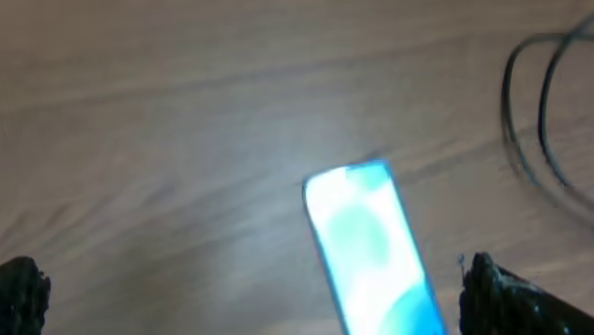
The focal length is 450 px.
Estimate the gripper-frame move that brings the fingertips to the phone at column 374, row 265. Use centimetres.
9 centimetres right, 18 centimetres down and 20 centimetres forward
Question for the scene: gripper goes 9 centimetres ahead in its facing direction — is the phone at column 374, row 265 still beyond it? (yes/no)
yes
